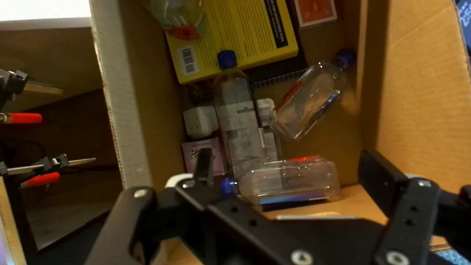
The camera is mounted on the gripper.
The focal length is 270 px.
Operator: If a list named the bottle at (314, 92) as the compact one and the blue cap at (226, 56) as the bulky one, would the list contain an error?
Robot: yes
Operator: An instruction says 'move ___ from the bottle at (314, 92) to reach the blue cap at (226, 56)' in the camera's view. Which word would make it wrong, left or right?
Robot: right
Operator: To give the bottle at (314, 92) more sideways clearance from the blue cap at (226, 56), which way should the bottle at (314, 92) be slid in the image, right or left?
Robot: right
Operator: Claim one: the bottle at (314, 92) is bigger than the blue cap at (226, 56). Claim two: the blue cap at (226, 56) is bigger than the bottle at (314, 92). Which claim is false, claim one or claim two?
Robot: claim two
